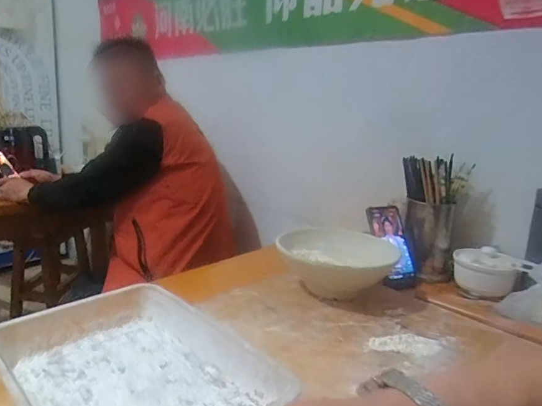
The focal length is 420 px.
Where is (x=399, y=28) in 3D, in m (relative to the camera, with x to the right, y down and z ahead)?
(0.350, -0.476, 1.176)

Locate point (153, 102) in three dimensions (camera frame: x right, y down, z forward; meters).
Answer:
(-0.331, -0.285, 1.168)

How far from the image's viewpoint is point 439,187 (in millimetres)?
910

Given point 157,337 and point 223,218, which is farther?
point 223,218

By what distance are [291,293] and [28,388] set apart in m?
0.439

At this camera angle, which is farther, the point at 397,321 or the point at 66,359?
the point at 397,321

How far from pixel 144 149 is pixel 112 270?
0.394 m

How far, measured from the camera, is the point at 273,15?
128.2cm

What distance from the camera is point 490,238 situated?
3.233 feet

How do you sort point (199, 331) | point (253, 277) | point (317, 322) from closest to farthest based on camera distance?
point (199, 331) < point (317, 322) < point (253, 277)

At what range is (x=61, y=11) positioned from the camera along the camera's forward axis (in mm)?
2452

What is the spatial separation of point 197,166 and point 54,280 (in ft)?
5.306

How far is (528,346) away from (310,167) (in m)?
1.163

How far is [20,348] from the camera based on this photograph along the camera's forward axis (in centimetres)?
50.4

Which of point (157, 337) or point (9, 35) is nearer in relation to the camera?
point (157, 337)

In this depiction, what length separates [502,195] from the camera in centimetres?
100.3

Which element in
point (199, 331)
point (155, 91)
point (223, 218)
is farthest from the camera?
point (223, 218)

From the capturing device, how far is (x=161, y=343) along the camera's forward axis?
0.576m

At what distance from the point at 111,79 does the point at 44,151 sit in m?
0.838

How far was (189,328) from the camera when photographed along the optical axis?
0.563m

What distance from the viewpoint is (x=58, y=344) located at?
0.542 m

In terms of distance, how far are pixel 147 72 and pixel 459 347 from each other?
97.4cm

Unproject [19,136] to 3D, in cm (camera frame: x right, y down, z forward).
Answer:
(-99.1, -26.1, 159.6)
